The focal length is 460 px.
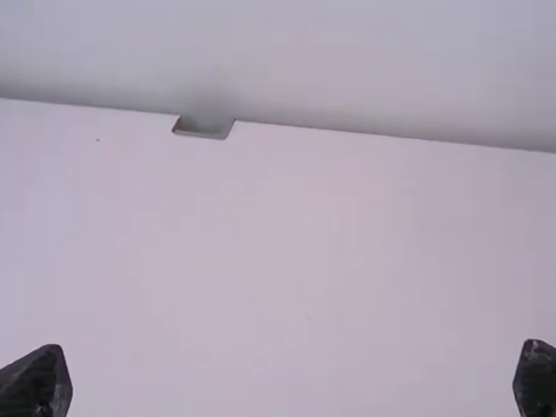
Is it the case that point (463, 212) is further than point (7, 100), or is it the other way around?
point (7, 100)

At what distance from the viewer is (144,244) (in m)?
0.41

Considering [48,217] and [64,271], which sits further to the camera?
[48,217]

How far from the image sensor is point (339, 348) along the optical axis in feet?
1.08

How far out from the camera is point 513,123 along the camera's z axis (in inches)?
17.23

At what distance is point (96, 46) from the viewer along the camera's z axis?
505mm

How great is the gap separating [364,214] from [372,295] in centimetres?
7.8

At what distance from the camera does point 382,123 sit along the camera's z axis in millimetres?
480

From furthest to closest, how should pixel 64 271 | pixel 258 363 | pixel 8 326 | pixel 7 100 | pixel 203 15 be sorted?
1. pixel 7 100
2. pixel 203 15
3. pixel 64 271
4. pixel 8 326
5. pixel 258 363

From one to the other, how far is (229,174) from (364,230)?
0.14 metres

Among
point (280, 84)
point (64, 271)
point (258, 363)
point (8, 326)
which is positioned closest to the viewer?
point (258, 363)

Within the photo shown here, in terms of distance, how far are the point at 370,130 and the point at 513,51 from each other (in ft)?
0.51

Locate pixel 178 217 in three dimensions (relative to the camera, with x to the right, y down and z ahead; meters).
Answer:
(-0.090, 0.008, 0.423)

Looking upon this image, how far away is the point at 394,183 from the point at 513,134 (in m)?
0.14

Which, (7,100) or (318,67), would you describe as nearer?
(318,67)

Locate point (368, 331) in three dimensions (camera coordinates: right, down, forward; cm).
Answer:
(6.5, 8.9, 33.3)

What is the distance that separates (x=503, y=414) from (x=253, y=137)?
0.33m

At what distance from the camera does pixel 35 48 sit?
533 mm

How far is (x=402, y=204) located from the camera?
1.323ft

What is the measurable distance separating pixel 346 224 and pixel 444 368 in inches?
5.47

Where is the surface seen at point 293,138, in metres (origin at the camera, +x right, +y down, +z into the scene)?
(0.017, -0.072, 0.474)

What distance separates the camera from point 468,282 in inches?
13.72

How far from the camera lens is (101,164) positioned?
48.2 cm
